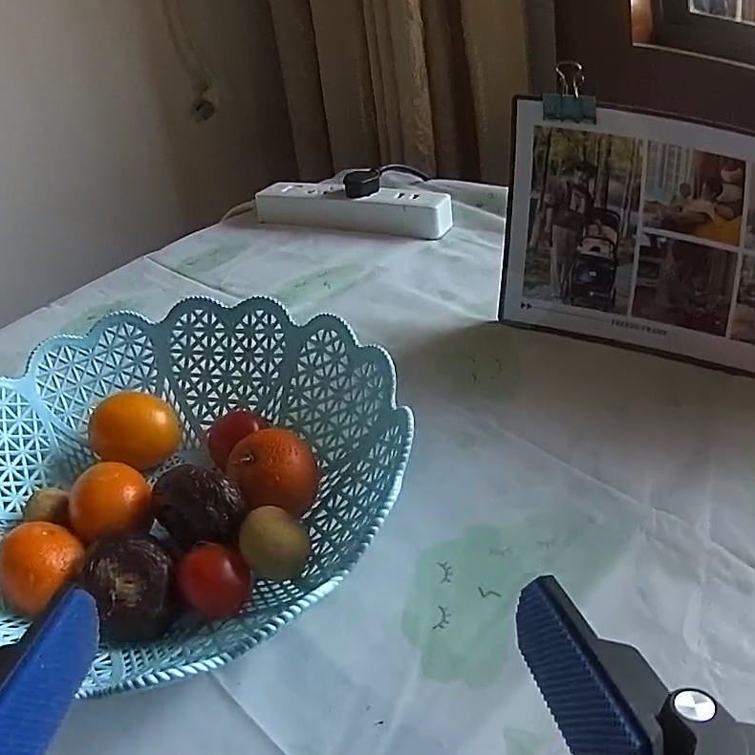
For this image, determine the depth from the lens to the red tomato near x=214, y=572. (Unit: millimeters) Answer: 201 mm.
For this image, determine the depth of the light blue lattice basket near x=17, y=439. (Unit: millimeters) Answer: 272 mm.
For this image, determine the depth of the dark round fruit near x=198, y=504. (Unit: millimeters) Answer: 212 mm.
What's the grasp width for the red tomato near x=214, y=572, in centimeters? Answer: 2.7 cm.
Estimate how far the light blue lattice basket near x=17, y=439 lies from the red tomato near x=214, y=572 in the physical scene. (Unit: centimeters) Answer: 14.1 cm.
